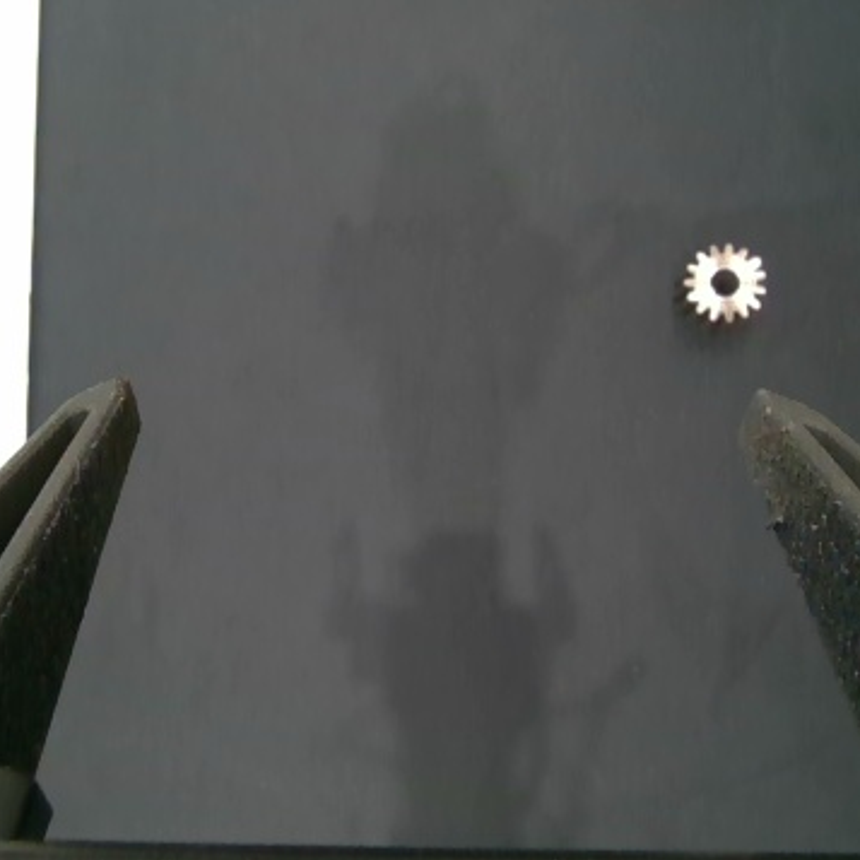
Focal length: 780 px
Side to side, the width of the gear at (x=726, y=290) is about 3.8 cm.
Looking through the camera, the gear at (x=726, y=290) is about 42.0 cm away.
